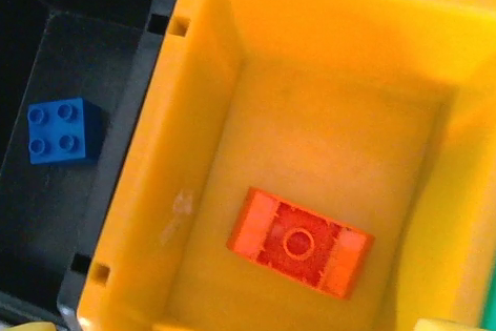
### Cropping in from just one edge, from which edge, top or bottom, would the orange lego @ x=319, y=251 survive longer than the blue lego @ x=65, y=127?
Top.

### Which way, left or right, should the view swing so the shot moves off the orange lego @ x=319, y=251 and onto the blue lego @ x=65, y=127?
Left.

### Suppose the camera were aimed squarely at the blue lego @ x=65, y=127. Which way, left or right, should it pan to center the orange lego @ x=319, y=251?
Right.

